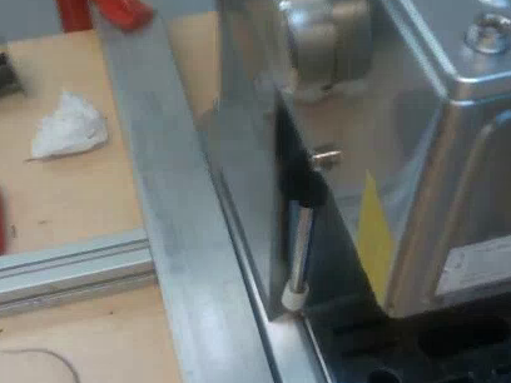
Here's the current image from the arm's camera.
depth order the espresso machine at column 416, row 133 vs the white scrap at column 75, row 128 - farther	The white scrap
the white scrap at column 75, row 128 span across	5 centimetres
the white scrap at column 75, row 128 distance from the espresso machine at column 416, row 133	44 centimetres
